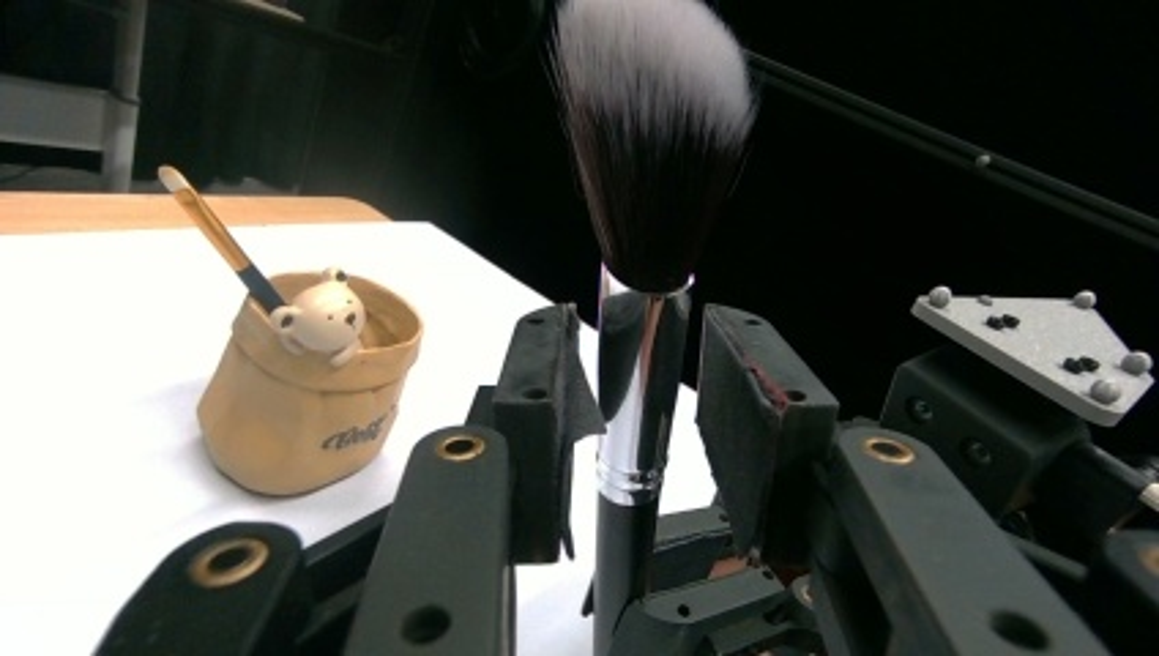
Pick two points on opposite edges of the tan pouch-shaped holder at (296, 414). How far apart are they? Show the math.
Real span ~ 7.5 cm
Edges: (225, 348), (391, 420)
Span in the image = sqrt((391 - 225)**2 + (420 - 348)**2) = 181 px
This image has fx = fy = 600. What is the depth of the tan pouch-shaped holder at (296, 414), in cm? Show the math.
Depth = focal length * real span / span in the image = 600 * 7.5 / 181 = 24.9 cm
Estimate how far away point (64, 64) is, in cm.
130.8
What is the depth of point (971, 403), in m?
0.160
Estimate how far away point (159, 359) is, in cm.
30.2
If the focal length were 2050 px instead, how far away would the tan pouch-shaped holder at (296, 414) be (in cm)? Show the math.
Depth = focal length * real span / span in the image = 2050 * 7.5 / 181 = 84.9 cm
